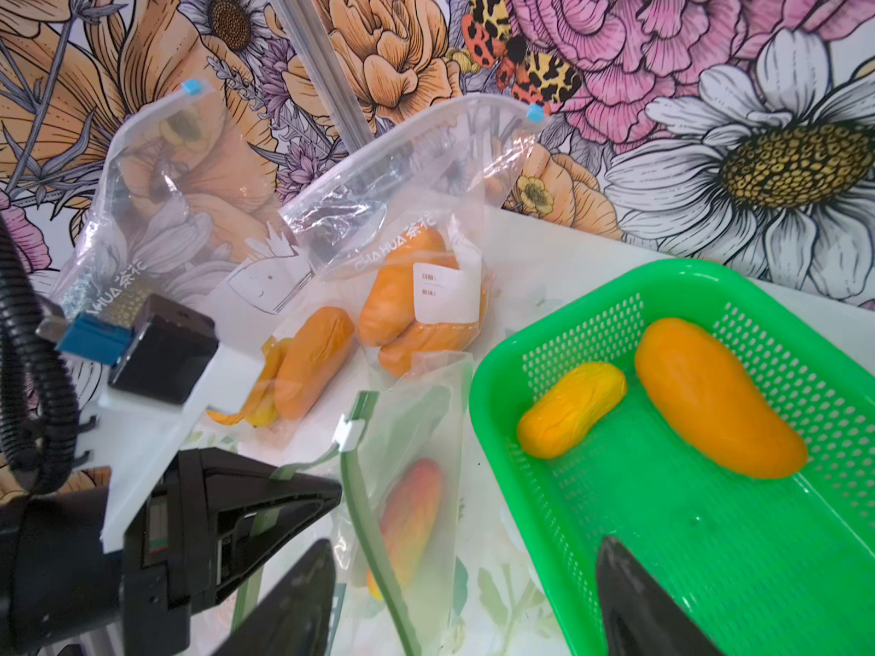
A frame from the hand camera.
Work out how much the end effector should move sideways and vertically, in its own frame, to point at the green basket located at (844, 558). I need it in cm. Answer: Right 28.3 cm; down 16.9 cm.
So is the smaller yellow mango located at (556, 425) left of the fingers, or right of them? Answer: Right.
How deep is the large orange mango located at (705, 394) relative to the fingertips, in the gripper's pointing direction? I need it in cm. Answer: 19.4 cm.
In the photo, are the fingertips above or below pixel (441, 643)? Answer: Above.
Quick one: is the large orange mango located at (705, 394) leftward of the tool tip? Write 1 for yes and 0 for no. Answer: 0
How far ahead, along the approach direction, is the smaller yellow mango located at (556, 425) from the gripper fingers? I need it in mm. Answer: 215 mm.
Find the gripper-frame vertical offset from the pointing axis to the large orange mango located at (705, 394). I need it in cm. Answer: Down 8.4 cm.
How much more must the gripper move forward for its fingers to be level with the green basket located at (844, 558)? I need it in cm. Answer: 11.8 cm.
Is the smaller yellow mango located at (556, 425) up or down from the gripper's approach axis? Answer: Down.
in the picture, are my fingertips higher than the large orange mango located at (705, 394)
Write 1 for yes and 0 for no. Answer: 0.
